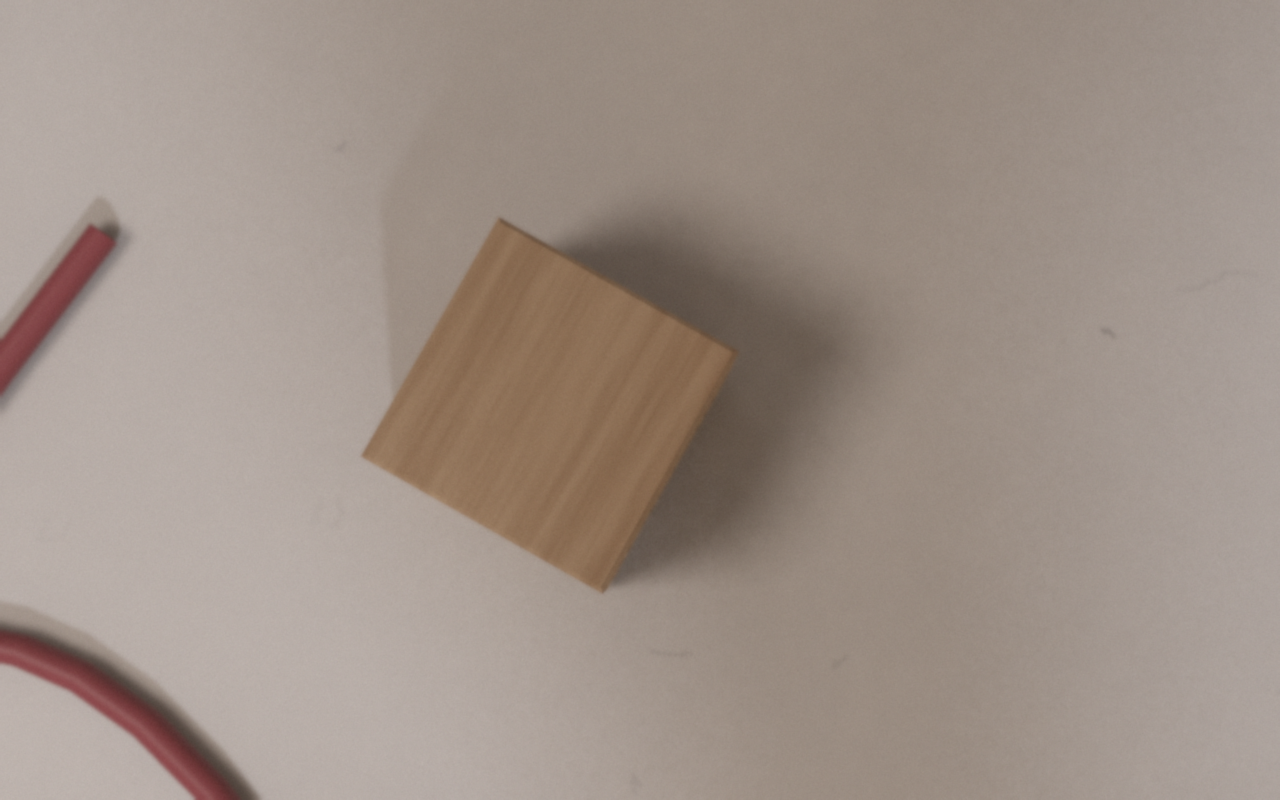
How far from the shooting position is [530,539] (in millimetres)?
243

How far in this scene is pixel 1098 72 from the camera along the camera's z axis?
28.6cm

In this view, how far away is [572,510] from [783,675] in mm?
54

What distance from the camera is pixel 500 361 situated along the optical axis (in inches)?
9.63

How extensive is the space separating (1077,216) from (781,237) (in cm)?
4.6

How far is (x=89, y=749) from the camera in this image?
277mm

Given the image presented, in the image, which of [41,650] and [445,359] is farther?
[41,650]

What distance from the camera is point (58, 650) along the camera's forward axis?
0.904ft

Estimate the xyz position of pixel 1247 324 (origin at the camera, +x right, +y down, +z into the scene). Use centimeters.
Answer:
(9.4, -1.2, 28.3)

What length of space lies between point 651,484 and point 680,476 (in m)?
0.038

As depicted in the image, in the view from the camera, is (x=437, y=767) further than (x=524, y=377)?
Yes

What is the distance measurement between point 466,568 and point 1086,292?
105 mm

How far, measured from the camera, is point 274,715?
0.278 meters

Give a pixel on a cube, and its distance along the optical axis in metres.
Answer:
(551, 405), 0.244 metres

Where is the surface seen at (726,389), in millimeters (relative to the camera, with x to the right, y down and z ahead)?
(13, -2, 282)

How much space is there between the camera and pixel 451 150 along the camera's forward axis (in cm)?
28.5

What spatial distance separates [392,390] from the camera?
28.2 cm
